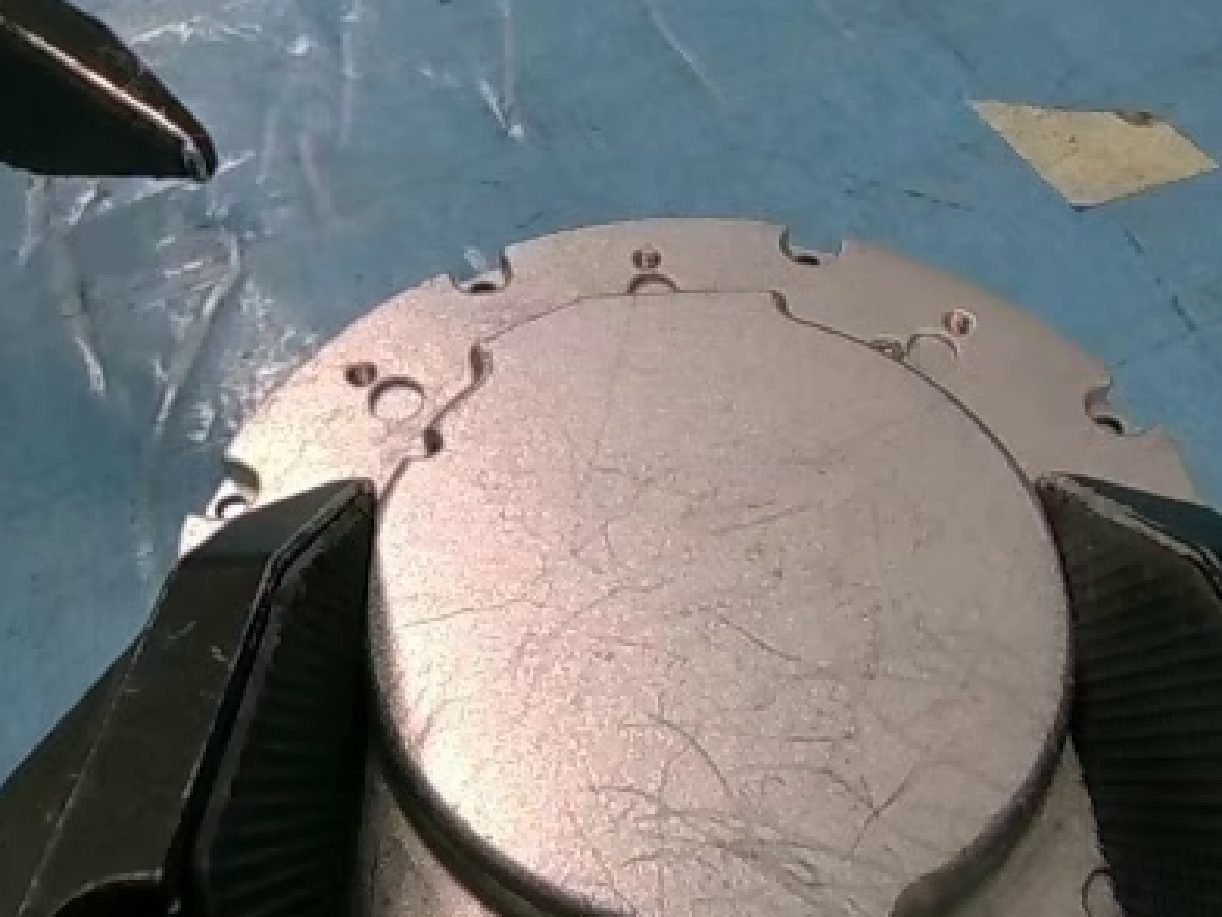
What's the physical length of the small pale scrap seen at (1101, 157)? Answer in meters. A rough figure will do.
0.03 meters
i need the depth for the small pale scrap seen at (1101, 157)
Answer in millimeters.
188 millimeters
